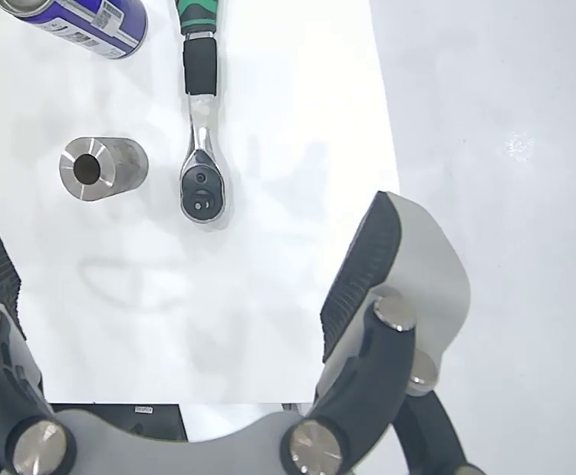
<question>Which is the closer of the two, the surface at (225, 86) or the surface at (409, 427)?</question>
<answer>The surface at (409, 427)</answer>
<question>I want to know how far the surface at (489, 244) is from the camera. Give it in millimetres.</question>
<answer>Roughly 874 millimetres</answer>
<question>please estimate depth for the surface at (380, 180)
Give it in millimetres.</question>
<answer>Roughly 239 millimetres</answer>
<question>Give an estimate of the distance between the surface at (380, 180) and the surface at (409, 427). Give it in millimetres.</question>
<answer>Roughly 165 millimetres</answer>
<question>More than 110 millimetres between the camera and the surface at (65, 45)? (Y/N)</question>
<answer>Y</answer>
